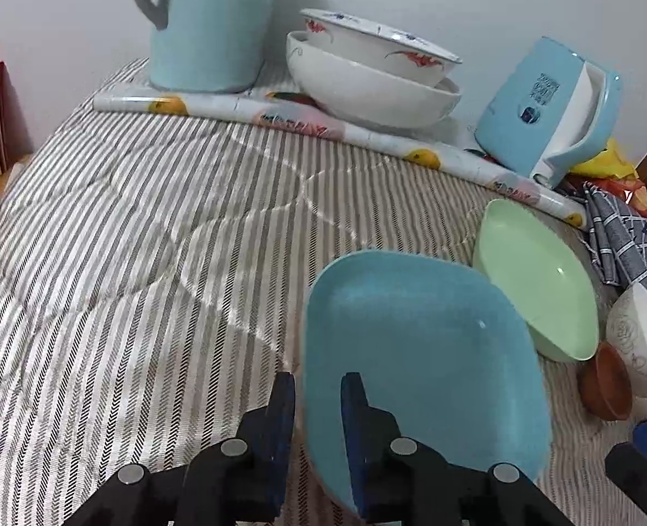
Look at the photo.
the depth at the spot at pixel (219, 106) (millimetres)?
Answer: Somewhere near 271 millimetres.
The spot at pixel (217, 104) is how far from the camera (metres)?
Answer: Maybe 0.271 metres.
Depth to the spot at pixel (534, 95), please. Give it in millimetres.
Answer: Somewhere near 318 millimetres.
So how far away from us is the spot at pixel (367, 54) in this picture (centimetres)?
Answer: I'd say 25.8 centimetres.
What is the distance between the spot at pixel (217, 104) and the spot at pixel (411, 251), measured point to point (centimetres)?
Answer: I get 21.1 centimetres.
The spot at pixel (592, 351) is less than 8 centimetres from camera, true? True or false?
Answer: False.
